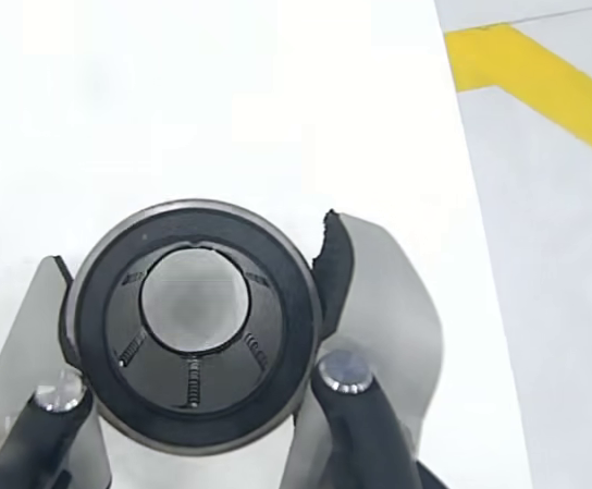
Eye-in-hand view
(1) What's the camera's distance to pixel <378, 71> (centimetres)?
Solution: 20.2
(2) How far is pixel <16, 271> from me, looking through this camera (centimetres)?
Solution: 17.4
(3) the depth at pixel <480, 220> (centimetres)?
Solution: 20.7
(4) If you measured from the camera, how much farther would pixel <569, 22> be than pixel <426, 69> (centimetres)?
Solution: 70.5
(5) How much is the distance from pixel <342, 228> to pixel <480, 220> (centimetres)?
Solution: 11.7
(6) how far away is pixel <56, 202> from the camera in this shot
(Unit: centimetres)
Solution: 17.7
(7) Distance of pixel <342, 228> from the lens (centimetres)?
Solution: 10.7
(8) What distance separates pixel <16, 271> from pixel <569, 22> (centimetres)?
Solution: 98.8
